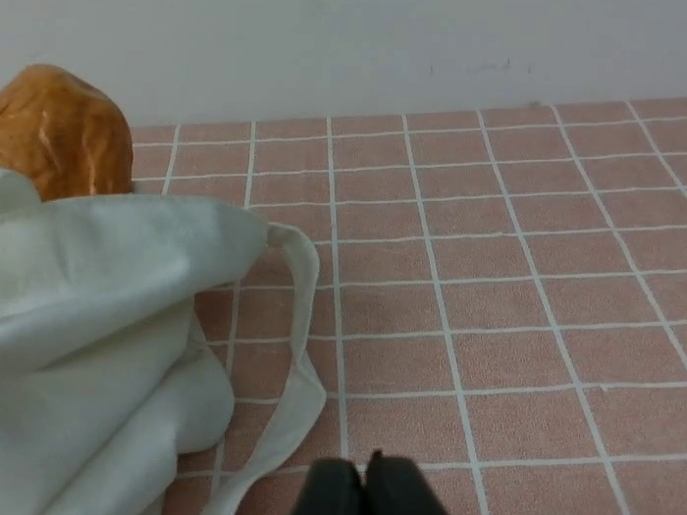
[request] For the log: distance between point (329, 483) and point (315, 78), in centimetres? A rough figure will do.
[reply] 47 cm
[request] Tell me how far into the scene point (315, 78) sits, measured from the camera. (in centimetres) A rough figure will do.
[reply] 56 cm
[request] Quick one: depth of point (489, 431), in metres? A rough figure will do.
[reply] 0.35 m
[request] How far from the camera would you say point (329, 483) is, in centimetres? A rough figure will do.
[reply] 10 cm
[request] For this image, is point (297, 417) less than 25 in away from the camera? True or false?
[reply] true
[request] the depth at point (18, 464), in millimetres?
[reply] 245 mm
